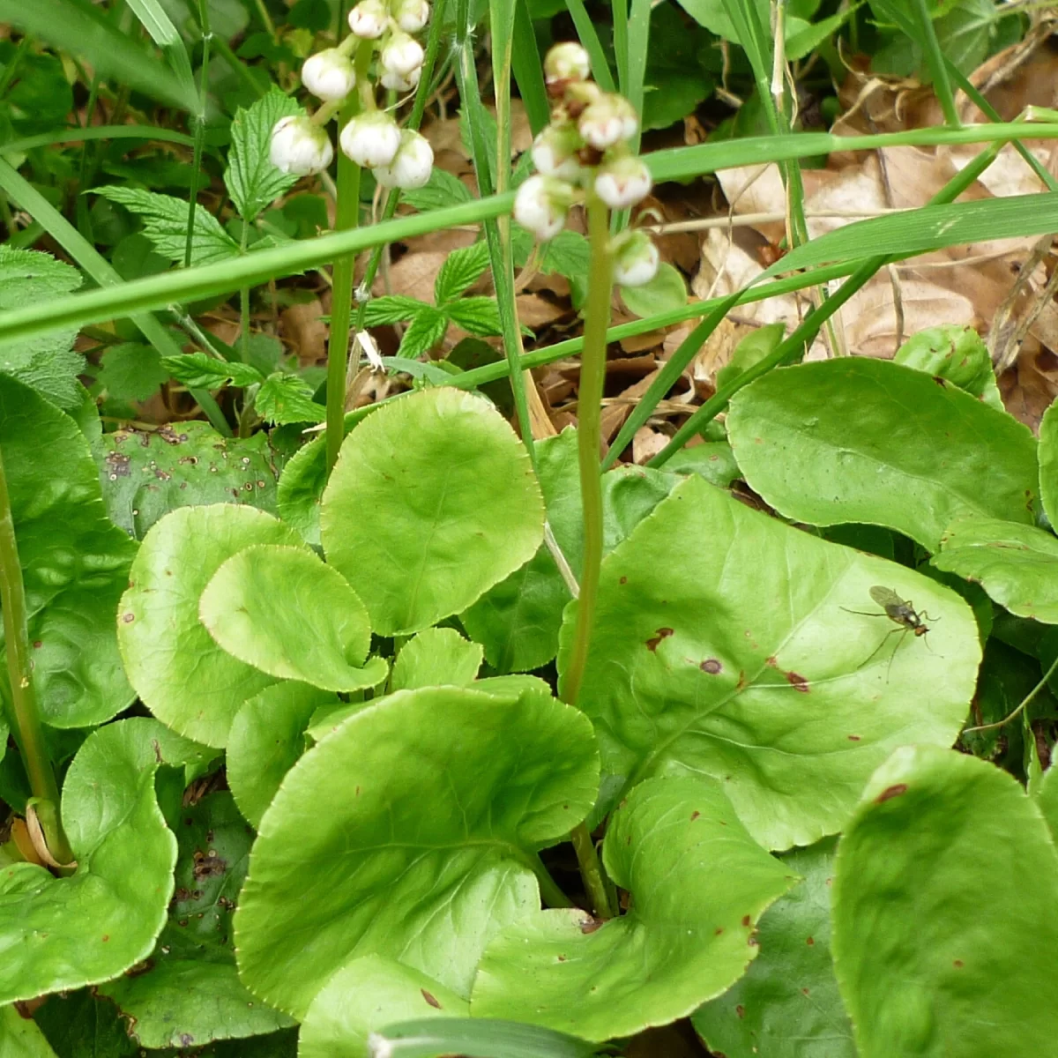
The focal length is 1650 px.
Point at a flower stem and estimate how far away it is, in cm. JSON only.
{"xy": [593, 502], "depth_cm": 17.4}
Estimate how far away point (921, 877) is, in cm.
18.2
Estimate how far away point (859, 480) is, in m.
0.245
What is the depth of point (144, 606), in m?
0.208
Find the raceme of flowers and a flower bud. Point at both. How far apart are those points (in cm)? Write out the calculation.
Raceme of flowers: at (586, 163), depth ≈ 15.2 cm
Flower bud: at (543, 205), depth ≈ 15.3 cm
Difference in the image plane ≈ 0.5 cm
Depth difference = 15.3 − 15.2 = 0.1 cm
Straight-line distance = √(difference in the image plane² + depth difference²) = √(0.5² + 0.1²) = 0.5 cm
